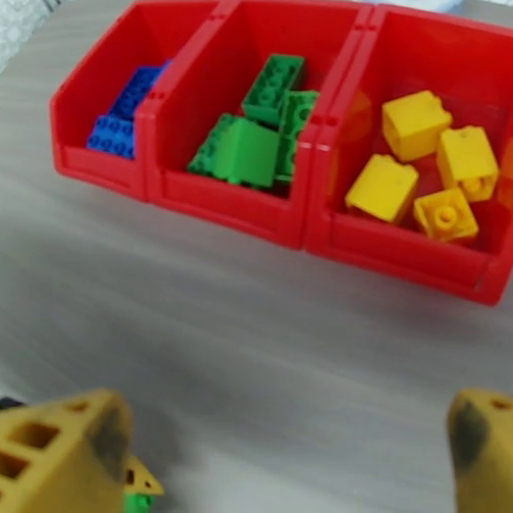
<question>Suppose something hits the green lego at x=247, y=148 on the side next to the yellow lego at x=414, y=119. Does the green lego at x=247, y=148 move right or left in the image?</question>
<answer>left</answer>
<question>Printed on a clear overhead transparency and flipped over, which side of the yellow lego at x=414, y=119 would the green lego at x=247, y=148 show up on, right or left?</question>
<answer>right</answer>
